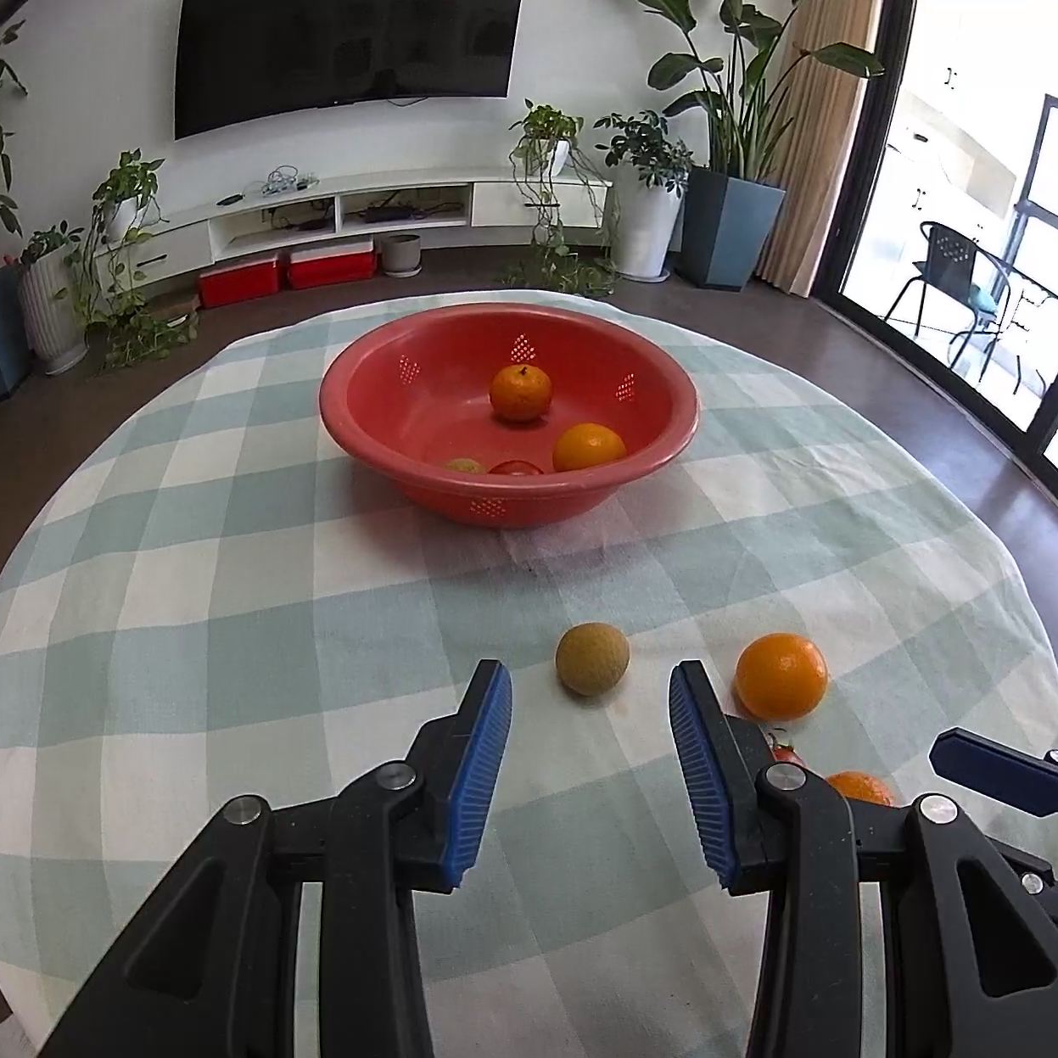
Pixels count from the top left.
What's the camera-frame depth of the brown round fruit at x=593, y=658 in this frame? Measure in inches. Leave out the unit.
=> 7.4
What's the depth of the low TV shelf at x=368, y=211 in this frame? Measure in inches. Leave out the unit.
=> 63.8
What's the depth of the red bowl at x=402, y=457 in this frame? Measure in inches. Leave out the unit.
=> 7.8
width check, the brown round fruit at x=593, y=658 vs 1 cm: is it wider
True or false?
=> true
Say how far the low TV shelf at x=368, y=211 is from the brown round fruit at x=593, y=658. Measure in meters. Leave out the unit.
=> 2.146
